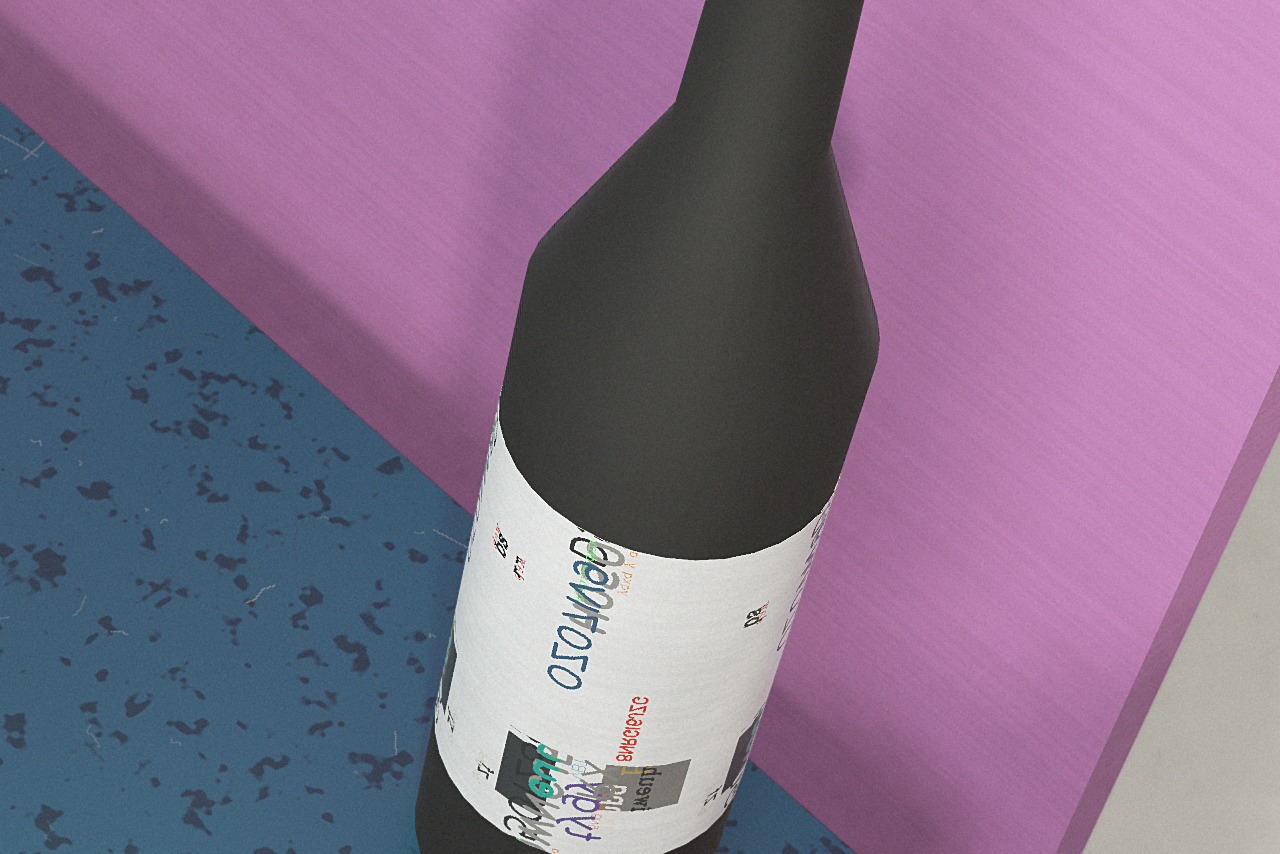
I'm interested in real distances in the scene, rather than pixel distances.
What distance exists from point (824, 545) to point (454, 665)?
0.538ft

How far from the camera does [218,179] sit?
1.014 m

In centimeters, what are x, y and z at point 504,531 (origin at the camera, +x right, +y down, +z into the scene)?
(-2.9, 2.3, 70.0)

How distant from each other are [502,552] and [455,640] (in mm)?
50

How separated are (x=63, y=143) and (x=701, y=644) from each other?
447mm

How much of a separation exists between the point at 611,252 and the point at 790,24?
69 millimetres

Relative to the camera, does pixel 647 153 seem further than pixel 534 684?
No

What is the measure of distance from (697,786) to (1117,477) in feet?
0.433

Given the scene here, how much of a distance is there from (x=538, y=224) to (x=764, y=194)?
282 mm

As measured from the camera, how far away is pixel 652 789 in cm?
73.7

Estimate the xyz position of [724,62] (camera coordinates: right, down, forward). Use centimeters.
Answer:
(1.6, -6.9, 61.2)

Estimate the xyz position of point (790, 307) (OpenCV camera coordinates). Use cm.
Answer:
(3.0, -2.4, 64.2)

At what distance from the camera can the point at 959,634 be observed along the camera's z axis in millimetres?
858

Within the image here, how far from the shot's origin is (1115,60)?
72.6cm

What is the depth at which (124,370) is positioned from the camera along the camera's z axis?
88.9 cm

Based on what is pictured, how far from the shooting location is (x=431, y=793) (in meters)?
0.780

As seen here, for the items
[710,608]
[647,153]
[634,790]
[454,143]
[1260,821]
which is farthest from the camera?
[1260,821]

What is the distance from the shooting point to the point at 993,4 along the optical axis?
744mm

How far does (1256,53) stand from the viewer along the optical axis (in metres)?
0.696

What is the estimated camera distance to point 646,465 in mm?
657

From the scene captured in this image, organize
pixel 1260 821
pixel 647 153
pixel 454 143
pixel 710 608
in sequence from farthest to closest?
pixel 1260 821, pixel 454 143, pixel 710 608, pixel 647 153

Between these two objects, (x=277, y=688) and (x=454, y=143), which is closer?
(x=277, y=688)

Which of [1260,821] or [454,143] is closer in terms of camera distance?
[454,143]
